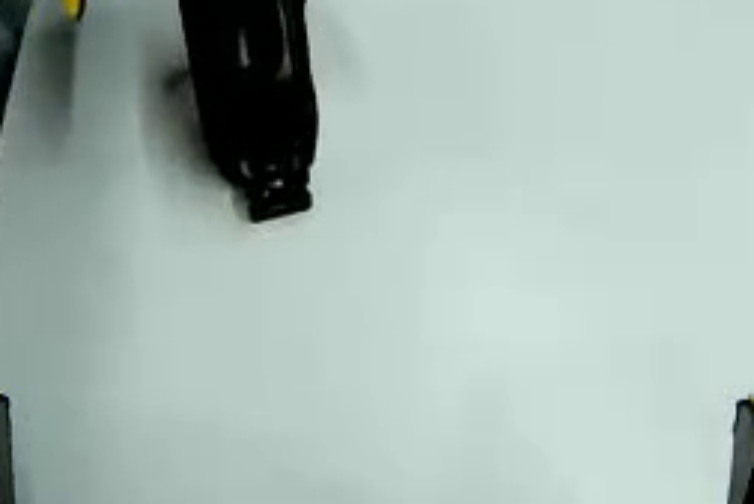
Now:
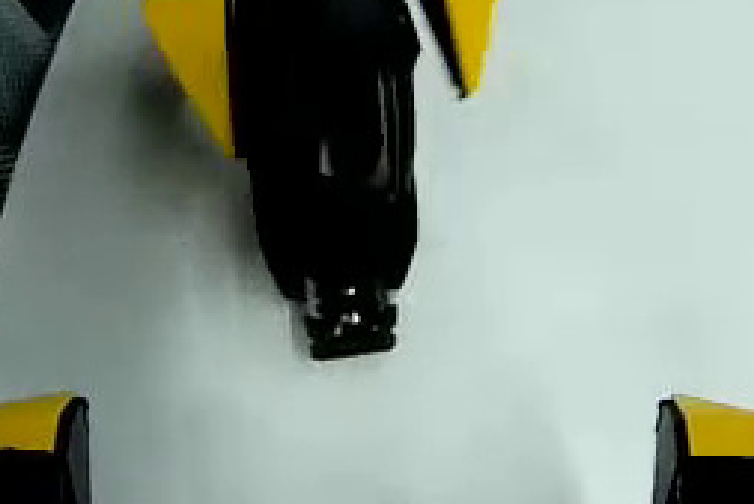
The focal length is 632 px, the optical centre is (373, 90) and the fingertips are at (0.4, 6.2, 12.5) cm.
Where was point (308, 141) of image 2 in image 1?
[230, 37]
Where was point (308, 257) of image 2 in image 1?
[240, 142]
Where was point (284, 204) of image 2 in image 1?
[223, 107]
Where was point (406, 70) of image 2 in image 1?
out of view
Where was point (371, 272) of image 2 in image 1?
[287, 148]
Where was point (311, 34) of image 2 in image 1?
out of view
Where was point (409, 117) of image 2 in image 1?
[308, 28]
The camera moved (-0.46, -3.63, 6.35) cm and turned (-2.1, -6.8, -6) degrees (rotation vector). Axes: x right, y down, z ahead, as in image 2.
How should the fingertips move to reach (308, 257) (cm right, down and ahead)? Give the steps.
In image 1: (240, 142)
Lens distortion: small
Corrected for the turn = (240, 142) rotated by (2.1, 6.8, 6) degrees = (313, 108)
Disparity in y = 108 − 257 = -149 px
Pixels from centre = 108 − 90 = 18 px
Depth = (focal length × move down − pixels from centre × move ahead) / disparity = (632 × (-3.63) − 18 × 6.35) / (-149) = (-2294.16 − 114.3) / (-149) = -2408.46 / (-149) = 16.2 cm
Right of the camera ≈ -1.7 cm
Down from the camera ≈ 4.4 cm
Offset = (right, down, depth) − fingertips = (-1.7, 4.4, 16.2) − (0.4, 6.2, 12.5) = (-2.1, -1.8, 3.7) cm
Would closing now pinch that exact spot? no
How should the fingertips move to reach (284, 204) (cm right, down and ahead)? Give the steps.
In image 1: (223, 107)
Lens distortion: small
Corrected for the turn = (223, 107) rotated by (2.1, 6.8, 6) degrees = (301, 72)
Disparity in y = 72 − 204 = -132 px
Pixels from centre = 72 − 90 = -18 px
Depth = (focal length × move down − pixels from centre × move ahead) / disparity = (632 × (-3.63) − (-18) × 6.35) / (-132) = (-2294.16 − (-114.3)) / (-132) = -2179.86 / (-132) = 16.5 cm
Right of the camera = (x − centre x) × depth / focal length = (284 − 373) × 16.5 / 632 = -2.3 cm
Down from the camera = (y − centre y) × depth / focal length = (204 − 90) × 16.5 / 632 = 3.0 cm
Offset = (right, down, depth) − fingertips = (-2.3, 3.0, 16.5) − (0.4, 6.2, 12.5) = (-2.7, -3.2, 4.0) cm
Would closing now pinch that exact spot? no
